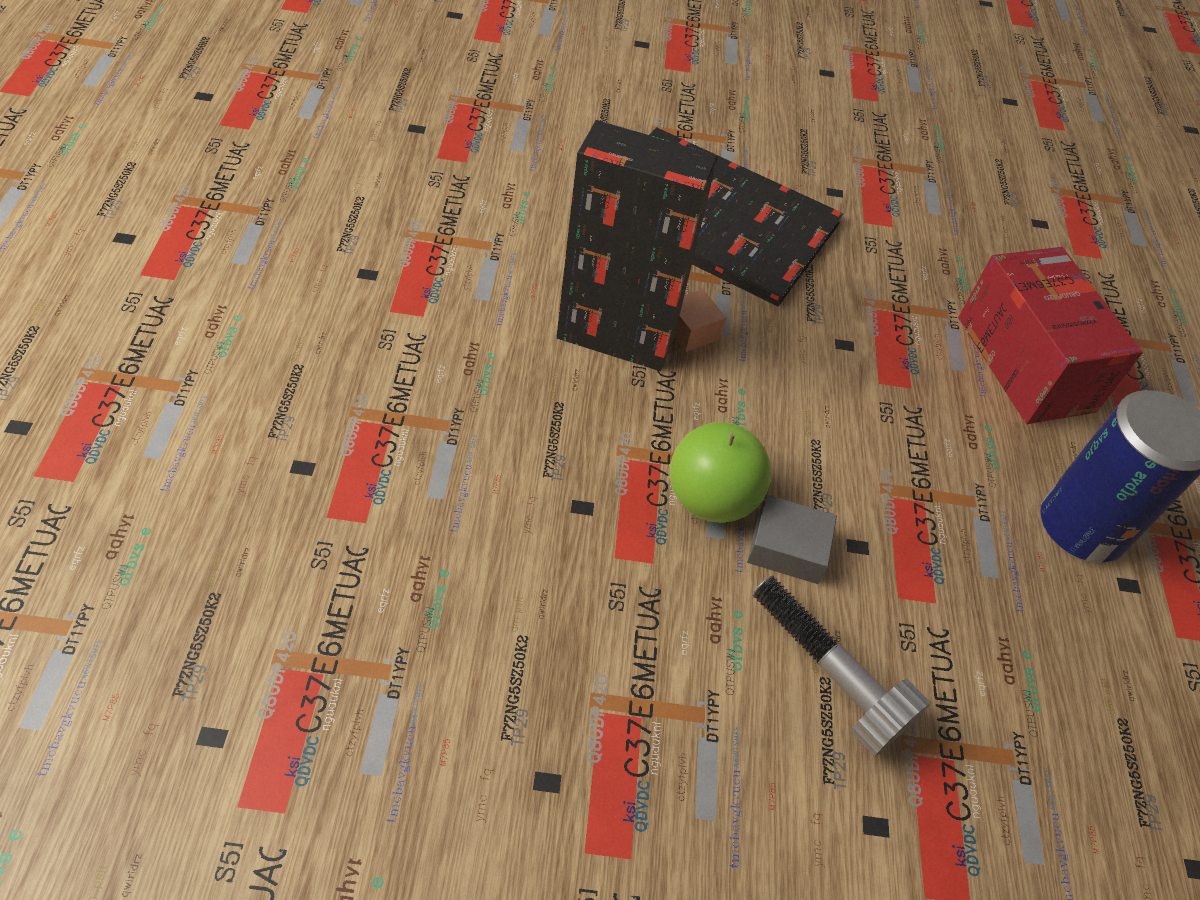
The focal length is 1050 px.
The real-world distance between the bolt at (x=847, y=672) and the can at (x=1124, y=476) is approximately 0.228 metres.
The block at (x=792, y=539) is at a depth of 0.711 metres.
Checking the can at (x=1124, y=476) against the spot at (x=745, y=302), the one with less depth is the can at (x=1124, y=476).
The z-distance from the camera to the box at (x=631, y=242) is 0.733 metres.
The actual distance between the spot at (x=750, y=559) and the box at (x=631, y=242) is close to 0.235 metres.
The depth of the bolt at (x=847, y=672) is 0.647 metres.
